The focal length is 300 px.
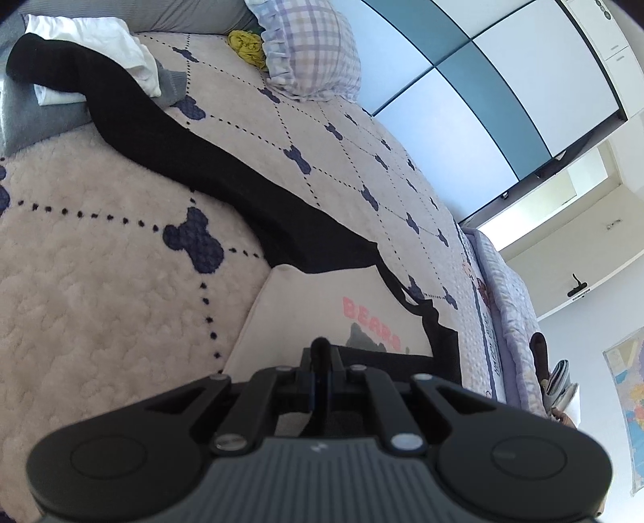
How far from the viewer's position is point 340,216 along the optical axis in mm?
461

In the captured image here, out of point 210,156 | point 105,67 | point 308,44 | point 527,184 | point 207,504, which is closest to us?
point 207,504

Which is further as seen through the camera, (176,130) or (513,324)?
(513,324)

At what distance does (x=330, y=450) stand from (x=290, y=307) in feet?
0.71

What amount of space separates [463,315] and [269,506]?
743mm

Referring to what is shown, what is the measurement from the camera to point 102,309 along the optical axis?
0.15 meters

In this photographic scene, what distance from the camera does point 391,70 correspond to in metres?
1.32

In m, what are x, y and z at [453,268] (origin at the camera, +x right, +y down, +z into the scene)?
(0.397, -0.043, 0.824)

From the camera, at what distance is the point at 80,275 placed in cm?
15.1

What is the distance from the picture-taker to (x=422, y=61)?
4.065 feet

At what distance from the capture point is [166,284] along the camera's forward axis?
20.1 centimetres

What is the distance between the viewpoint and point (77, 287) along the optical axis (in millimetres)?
147

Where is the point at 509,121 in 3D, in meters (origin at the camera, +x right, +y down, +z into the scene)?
(1.095, -0.928, 1.280)

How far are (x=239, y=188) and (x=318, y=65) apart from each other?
52.6 cm

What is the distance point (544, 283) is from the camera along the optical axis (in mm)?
1882

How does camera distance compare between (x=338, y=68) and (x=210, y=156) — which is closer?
(x=210, y=156)

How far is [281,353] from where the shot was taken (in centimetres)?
24.0

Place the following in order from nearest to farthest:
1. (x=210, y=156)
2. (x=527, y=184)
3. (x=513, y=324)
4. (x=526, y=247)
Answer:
1. (x=210, y=156)
2. (x=513, y=324)
3. (x=527, y=184)
4. (x=526, y=247)

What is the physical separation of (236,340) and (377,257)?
0.28 meters

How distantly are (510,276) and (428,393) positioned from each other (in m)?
1.42

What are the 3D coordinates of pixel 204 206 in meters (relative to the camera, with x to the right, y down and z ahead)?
(-0.108, -0.073, 0.266)

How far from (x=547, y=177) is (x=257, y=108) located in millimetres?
1830

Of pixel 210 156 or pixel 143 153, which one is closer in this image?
pixel 143 153
